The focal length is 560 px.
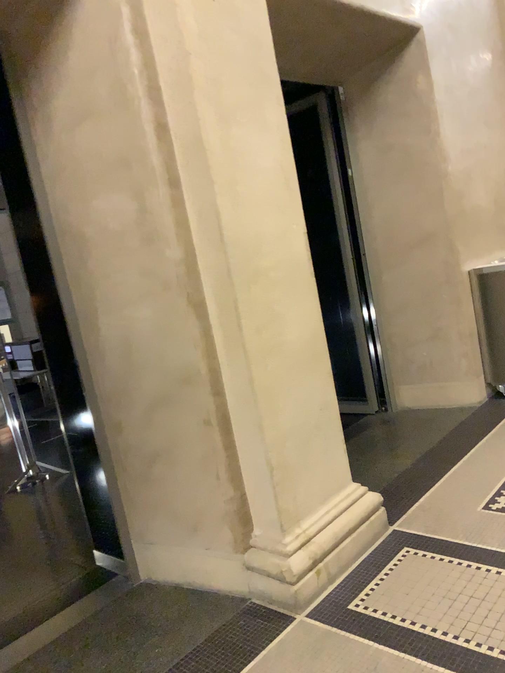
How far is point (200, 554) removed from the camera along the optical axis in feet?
8.16

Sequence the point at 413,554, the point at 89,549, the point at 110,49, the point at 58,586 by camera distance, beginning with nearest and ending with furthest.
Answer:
the point at 110,49
the point at 413,554
the point at 58,586
the point at 89,549

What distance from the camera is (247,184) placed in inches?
90.4

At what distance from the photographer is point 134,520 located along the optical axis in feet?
8.61

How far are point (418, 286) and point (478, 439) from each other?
4.15 feet

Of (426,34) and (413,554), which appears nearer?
(413,554)

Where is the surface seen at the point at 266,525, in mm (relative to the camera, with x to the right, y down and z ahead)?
(61, 830, 2365)

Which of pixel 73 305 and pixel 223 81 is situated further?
pixel 73 305

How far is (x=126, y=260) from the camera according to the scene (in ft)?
7.64

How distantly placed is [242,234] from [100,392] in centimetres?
98

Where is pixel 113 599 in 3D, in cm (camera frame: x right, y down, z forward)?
(-64, 124, 258)

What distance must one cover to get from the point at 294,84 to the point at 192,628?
3.53m

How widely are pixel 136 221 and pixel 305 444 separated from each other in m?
1.18

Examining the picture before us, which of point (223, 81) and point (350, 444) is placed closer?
point (223, 81)

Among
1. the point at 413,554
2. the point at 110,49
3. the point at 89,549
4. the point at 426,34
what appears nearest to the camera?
the point at 110,49

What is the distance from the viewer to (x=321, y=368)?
255 centimetres

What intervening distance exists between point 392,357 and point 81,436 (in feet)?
8.51

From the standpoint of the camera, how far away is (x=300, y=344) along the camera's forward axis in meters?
2.46

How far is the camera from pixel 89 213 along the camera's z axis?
7.78ft

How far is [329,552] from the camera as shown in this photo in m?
2.39

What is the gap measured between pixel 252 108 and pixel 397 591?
2.05 m

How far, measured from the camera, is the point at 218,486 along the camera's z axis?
2357mm

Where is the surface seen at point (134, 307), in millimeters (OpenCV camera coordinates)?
(-493, -91, 2359)
